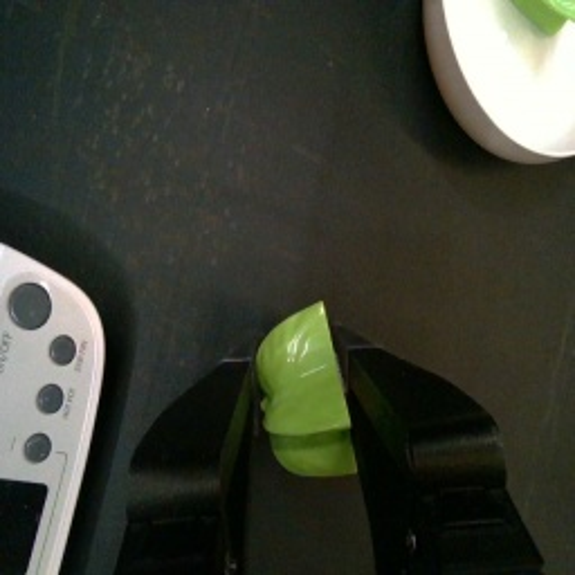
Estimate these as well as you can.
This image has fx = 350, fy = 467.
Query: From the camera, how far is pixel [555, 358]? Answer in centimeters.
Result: 19.5 centimeters
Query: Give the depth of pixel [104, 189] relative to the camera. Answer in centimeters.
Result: 15.6 centimeters
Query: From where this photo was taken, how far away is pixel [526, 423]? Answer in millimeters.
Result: 193 millimeters
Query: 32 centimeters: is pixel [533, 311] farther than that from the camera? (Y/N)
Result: N
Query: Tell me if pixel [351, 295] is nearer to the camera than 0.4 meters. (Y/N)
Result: Y
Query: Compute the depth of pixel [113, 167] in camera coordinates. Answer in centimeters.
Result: 15.6 centimeters
